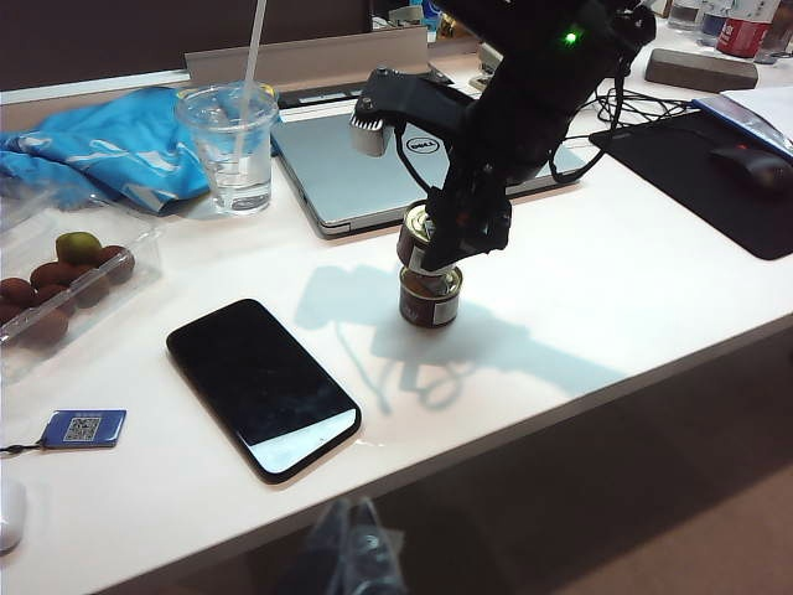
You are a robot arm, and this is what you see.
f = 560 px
Q: In a mirrored copy of this image, which would be further right, the laptop or the cup?
A: the cup
Q: Tap the laptop on its right side, camera view. Does the laptop end up farther or closer, relative to the cup?
A: closer
Q: When handing tools across in bottom-to-top image order, which of the cup or the phone passes over last?
A: the cup
Q: Suppose the image is rotated 180 degrees. Which of the laptop or the phone would end up nearer the top edge?
A: the phone
Q: Suppose the laptop and the phone traded spots. Would the laptop then be farther from the camera than the phone?
A: no
